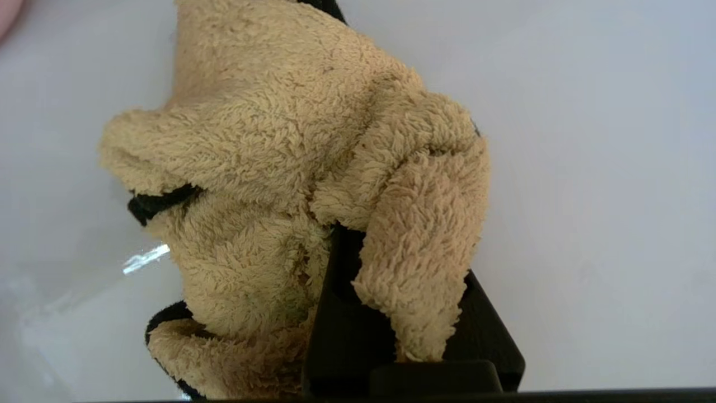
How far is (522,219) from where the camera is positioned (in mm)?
143

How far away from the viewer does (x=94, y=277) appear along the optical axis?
129 millimetres

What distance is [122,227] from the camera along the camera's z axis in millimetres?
130

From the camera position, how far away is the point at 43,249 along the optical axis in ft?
0.418

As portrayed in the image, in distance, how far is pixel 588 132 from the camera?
0.473 feet

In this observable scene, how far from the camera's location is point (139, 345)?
136 mm
